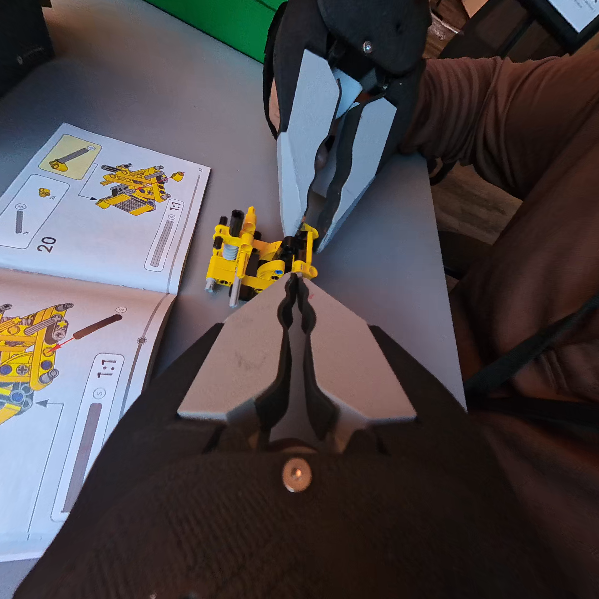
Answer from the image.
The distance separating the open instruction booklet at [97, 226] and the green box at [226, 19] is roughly two hundred ninety-six millimetres.
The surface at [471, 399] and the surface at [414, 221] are one hundred eighty-six millimetres apart.
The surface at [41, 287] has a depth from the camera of one hundred twenty-six millimetres.
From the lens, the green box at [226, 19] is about two hundred seventy-nine millimetres away.
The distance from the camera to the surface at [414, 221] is two hundred eighty millimetres.
